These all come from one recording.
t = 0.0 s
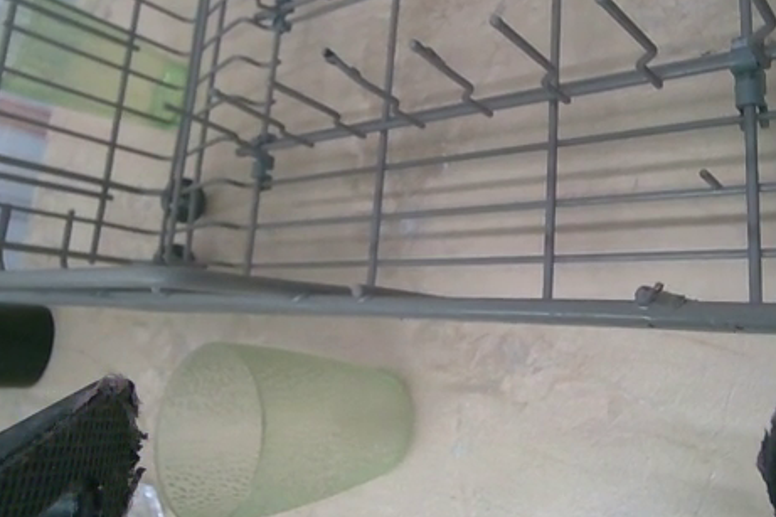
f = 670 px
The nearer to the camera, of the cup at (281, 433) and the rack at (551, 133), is the cup.
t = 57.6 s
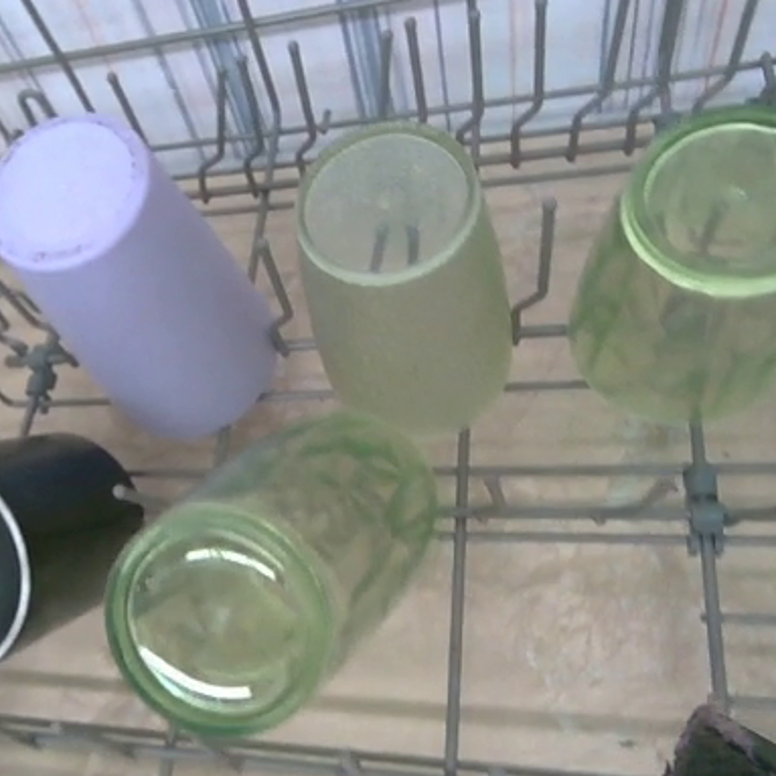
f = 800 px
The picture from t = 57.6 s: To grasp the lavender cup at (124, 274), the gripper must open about 3 inches.
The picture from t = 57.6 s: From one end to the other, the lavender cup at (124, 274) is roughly 6 inches.
